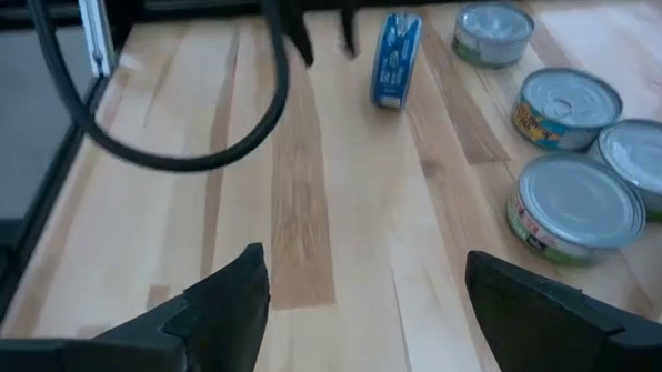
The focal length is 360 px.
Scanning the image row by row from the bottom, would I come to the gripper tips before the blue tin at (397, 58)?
yes
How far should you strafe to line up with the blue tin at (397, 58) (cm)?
4.2cm right
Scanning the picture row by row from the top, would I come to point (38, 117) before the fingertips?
yes
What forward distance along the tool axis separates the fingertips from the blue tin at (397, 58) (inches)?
approximately 10.0in
